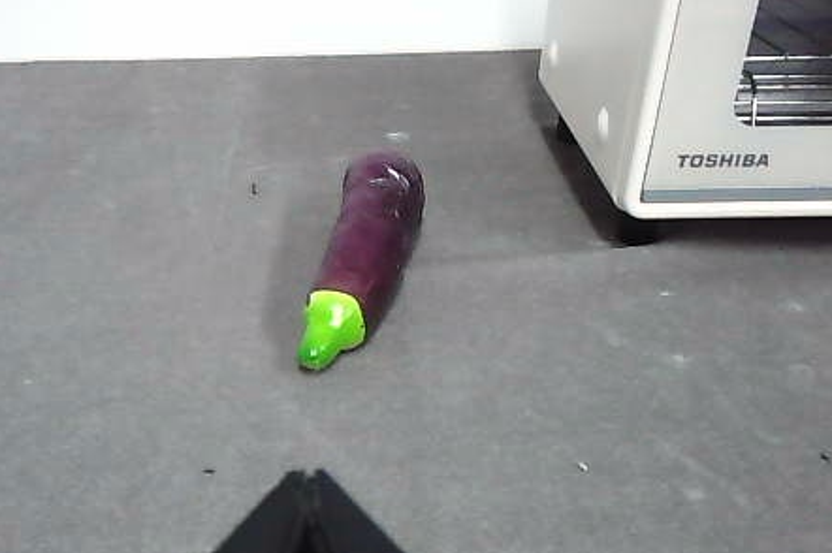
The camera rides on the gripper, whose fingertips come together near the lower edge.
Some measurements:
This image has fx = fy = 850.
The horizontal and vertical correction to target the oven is 176mm right and 56mm up.
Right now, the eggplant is 271mm from the gripper tips.
